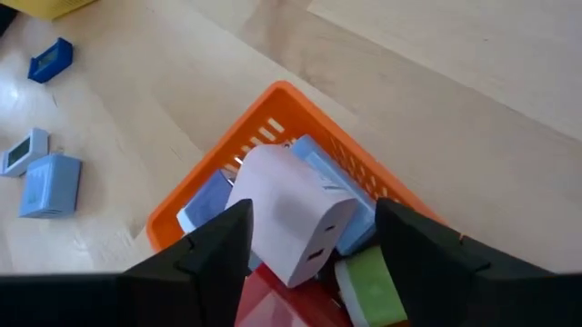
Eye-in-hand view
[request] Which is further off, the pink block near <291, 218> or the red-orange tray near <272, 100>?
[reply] red-orange tray
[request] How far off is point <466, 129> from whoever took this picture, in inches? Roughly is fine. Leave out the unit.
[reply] 6
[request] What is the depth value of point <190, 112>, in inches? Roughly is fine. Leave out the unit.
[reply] 10
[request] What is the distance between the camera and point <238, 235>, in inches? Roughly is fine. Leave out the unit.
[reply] 3
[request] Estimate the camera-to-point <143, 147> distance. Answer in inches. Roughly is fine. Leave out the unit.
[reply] 11
